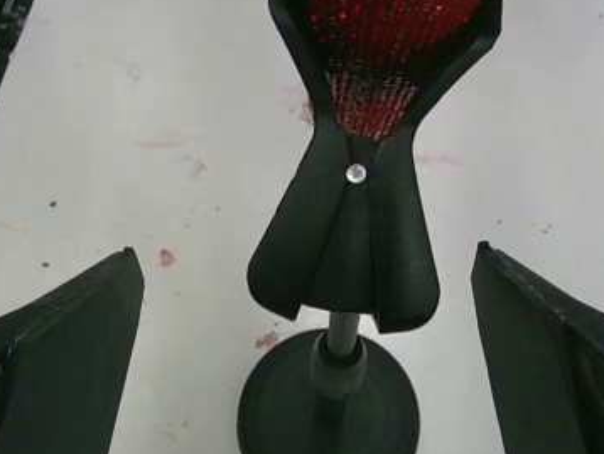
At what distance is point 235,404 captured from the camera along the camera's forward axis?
1.367ft

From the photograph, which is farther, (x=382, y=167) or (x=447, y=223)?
(x=447, y=223)

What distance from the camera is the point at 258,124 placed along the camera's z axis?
51.3cm

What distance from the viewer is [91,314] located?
12.0cm

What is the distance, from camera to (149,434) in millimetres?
409

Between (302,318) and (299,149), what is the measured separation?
0.134 m

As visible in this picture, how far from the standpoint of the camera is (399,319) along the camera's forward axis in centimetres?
13.2

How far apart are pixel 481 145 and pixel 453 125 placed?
2.8 cm

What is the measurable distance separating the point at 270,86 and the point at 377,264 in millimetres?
417

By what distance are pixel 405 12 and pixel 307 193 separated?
4.2 cm

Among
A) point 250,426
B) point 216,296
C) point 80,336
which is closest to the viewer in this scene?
point 80,336

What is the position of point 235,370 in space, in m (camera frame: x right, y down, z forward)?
(-0.041, 0.090, 0.426)

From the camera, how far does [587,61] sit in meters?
0.543

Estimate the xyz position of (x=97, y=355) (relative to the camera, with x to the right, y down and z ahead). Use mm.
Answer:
(-37, 23, 123)

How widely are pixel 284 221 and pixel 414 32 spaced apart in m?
0.047

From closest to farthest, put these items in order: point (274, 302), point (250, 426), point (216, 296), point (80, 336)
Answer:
point (80, 336), point (274, 302), point (250, 426), point (216, 296)

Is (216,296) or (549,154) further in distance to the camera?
(549,154)

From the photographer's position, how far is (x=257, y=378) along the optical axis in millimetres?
416

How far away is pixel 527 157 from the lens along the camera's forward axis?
1.635ft

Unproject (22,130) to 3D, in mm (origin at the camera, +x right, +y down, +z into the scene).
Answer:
(-213, -74, 511)

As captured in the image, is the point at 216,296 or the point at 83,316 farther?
the point at 216,296

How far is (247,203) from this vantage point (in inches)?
18.93

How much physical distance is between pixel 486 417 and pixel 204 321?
0.188 metres
